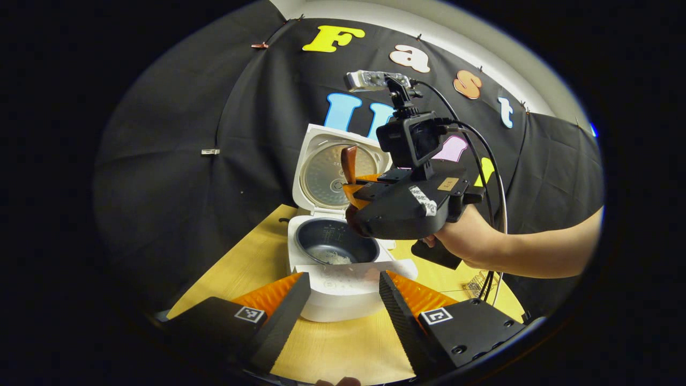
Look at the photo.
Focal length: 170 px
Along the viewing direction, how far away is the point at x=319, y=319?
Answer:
0.248 m.
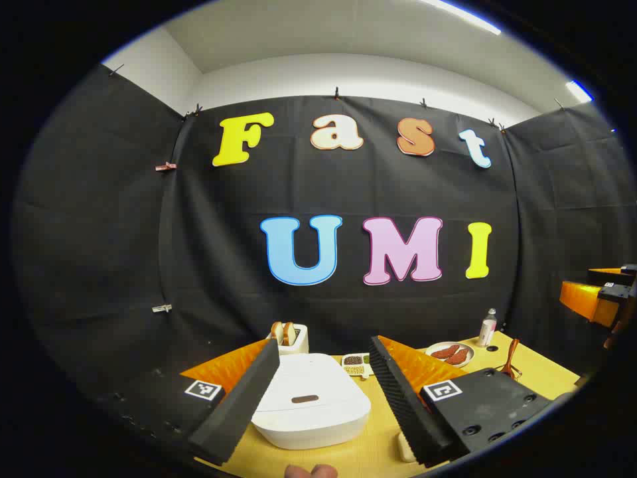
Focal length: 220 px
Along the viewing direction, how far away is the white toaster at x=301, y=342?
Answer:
0.619 m.
